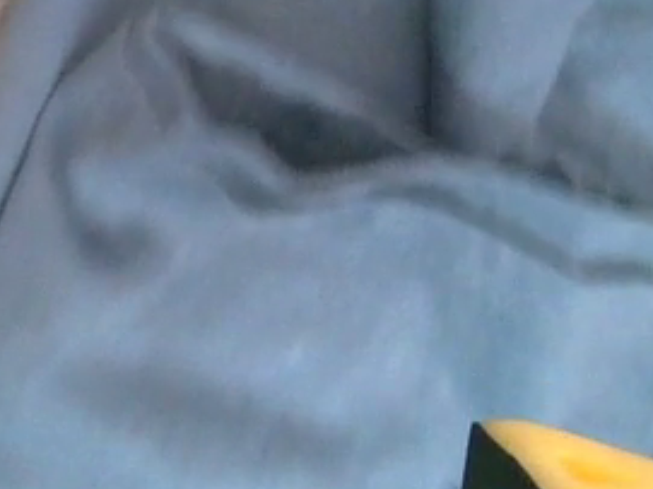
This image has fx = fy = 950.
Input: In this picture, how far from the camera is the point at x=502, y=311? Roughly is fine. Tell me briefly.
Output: The camera is 22cm from the point at x=502, y=311.
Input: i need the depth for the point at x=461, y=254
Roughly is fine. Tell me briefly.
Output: Close to 21cm.
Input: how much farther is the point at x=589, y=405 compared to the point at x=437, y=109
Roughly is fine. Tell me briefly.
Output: by 5cm
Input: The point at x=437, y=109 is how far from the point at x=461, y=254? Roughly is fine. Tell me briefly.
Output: Just about 3cm.
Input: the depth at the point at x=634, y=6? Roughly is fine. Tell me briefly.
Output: Looks like 24cm.
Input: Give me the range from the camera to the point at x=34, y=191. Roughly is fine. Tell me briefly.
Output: 17cm.
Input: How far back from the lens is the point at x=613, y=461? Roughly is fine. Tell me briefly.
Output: I'd estimate 9cm.
